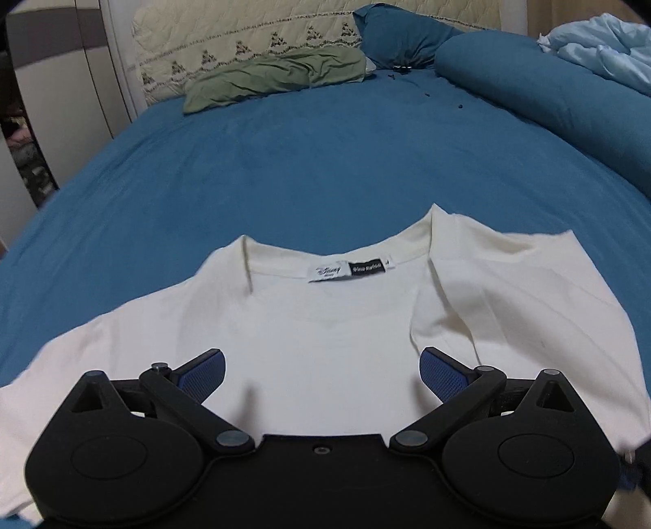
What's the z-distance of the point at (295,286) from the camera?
23.2 centimetres

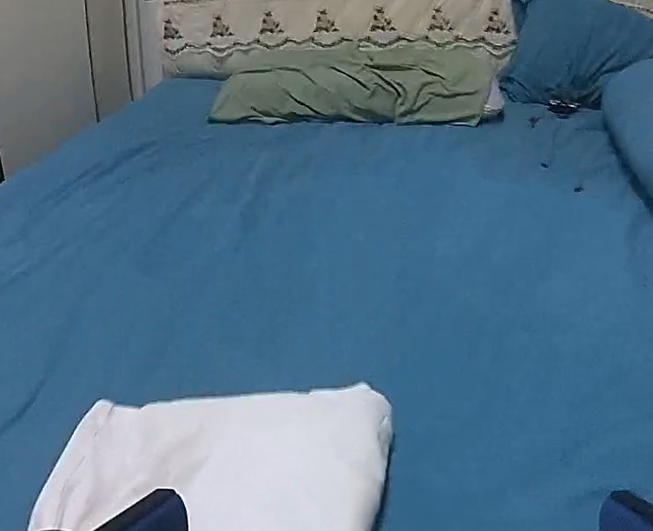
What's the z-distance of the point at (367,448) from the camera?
46.6 centimetres

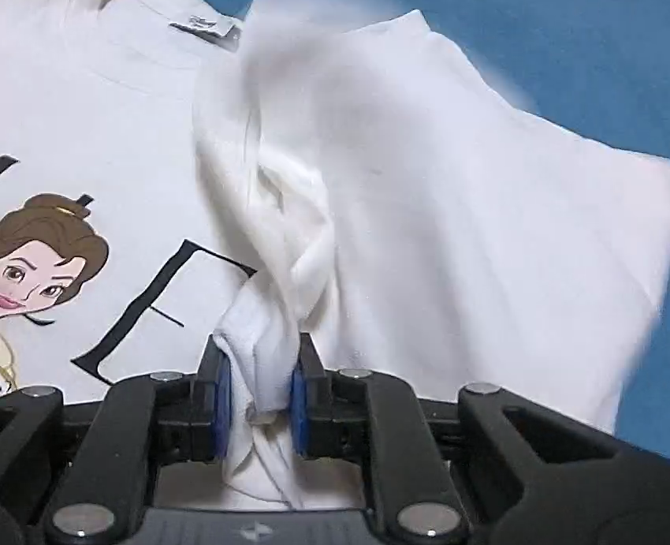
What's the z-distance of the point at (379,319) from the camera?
14.7 centimetres

